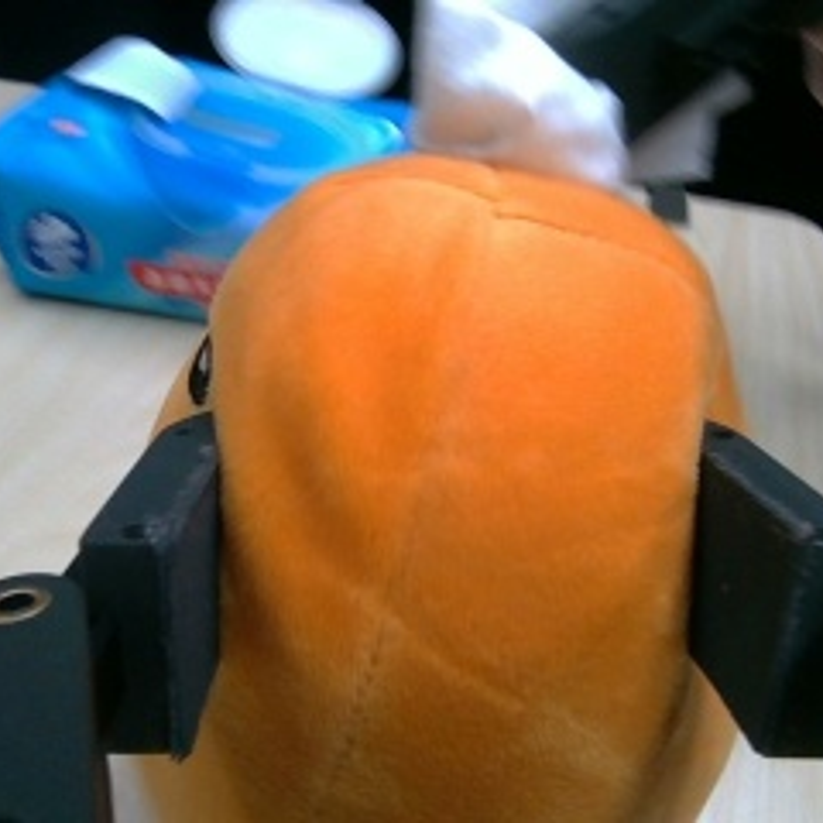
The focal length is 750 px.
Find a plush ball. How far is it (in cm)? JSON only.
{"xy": [471, 361], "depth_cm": 8.1}
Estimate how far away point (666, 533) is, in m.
0.08
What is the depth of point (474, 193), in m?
0.09
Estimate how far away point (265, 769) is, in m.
0.08
